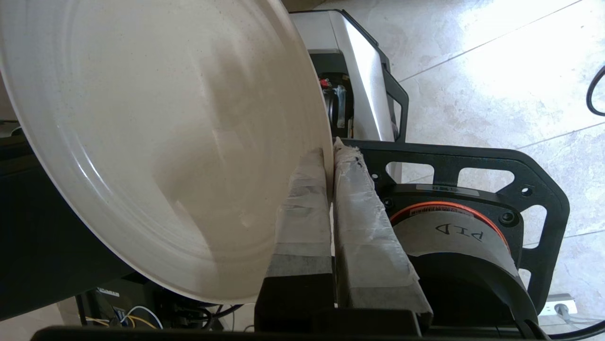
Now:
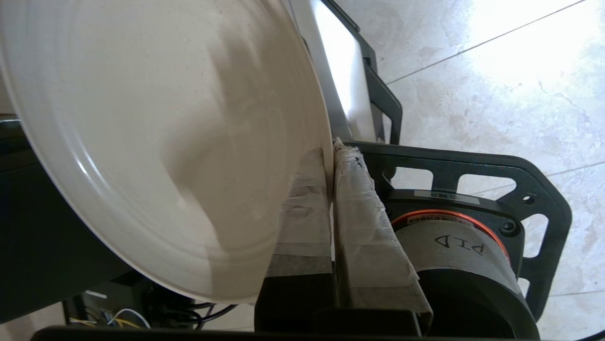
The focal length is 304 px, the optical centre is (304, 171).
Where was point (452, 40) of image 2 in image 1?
[444, 50]
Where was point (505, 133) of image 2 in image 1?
[486, 117]
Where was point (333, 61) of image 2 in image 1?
[362, 66]
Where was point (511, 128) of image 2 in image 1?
[490, 113]
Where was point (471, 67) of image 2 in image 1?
[459, 69]
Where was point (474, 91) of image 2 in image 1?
[461, 87]
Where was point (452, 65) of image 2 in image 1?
[444, 68]
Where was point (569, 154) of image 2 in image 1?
[532, 131]
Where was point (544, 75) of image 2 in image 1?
[510, 74]
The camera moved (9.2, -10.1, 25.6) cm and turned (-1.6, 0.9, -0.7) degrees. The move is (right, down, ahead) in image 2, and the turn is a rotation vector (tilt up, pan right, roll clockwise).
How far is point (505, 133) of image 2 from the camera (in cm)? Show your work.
Match in image 1: (486, 117)
Lens distortion: small
Corrected for the turn = (486, 117) rotated by (1.6, -0.9, 0.7) degrees = (481, 111)
Disparity in x = 481 - 505 = -24 px
Pixels from centre = 481 - 304 = 177 px
Depth = (focal length * move right - pixels from centre * move ahead) / disparity = (304 * 9.2 - 177 * 25.6) / (-24) = (2796.8 - 4531.2) / (-24) = -1734.4 / (-24) = 72.3 cm
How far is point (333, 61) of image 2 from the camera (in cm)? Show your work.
Match in image 1: (362, 66)
Lens distortion: small
Corrected for the turn = (362, 66) rotated by (1.6, -0.9, 0.7) degrees = (359, 57)
Disparity in x = 359 - 333 = 26 px
Pixels from centre = 359 - 304 = 55 px
Depth = (focal length * move right - pixels from centre * move ahead) / disparity = (304 * 9.2 - 55 * 25.6) / 26 = (2796.8 - 1408) / 26 = 1388.8 / 26 = 53.4 cm
